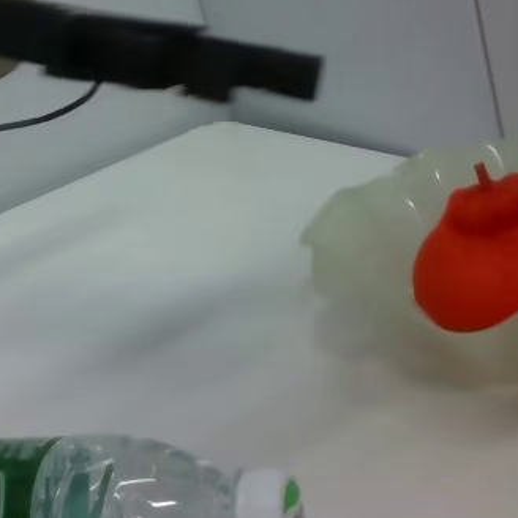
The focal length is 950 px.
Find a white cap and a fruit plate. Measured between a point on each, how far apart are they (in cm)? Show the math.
White cap: pixel (269, 498), depth ≈ 35.4 cm
Fruit plate: pixel (364, 237), depth ≈ 54.2 cm
Gap across the image ≈ 11.0 cm
Depth gap = 54.2 - 35.4 = 18.8 cm
Straight-line distance = √(gap across the image² + depth gap²) = √(11.0² + 18.8²) = 21.8 cm
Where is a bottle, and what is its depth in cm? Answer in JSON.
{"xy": [65, 479], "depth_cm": 37.9}
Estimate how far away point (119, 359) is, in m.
0.57
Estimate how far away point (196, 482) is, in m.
0.37
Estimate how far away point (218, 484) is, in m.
0.37
